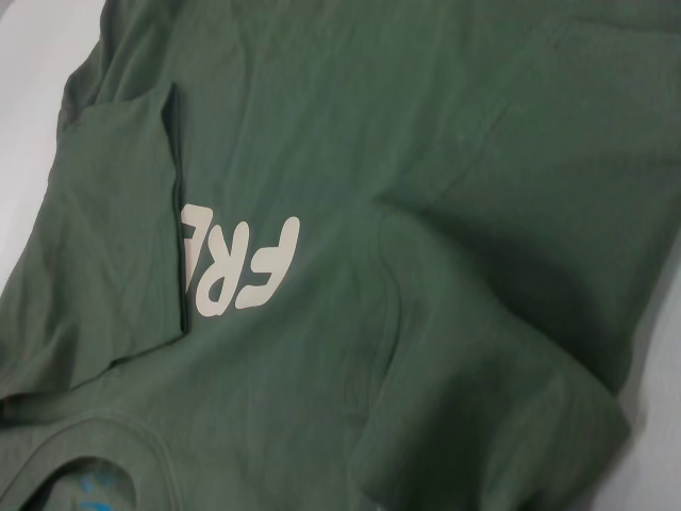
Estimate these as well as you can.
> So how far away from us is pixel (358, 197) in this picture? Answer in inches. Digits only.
11.2
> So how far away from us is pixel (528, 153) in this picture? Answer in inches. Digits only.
9.2
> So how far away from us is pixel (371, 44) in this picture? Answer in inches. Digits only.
12.4
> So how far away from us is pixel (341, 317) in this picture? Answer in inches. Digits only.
10.5
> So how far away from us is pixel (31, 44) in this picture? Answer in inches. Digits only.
27.2
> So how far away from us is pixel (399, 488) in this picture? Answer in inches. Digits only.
8.5
